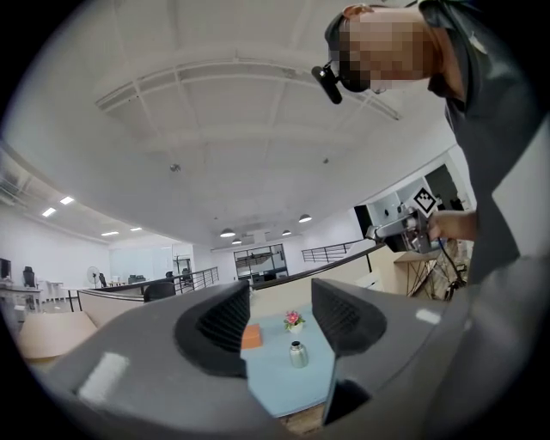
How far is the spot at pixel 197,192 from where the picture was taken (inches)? 138.9 inches.
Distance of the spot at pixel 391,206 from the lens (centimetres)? 403.1 centimetres.
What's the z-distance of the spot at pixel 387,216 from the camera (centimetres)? 420.7 centimetres.
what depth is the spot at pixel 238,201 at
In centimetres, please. 458.0 centimetres.
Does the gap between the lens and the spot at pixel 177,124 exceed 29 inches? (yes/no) Yes.
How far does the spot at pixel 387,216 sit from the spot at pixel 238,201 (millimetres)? 5809 millimetres.
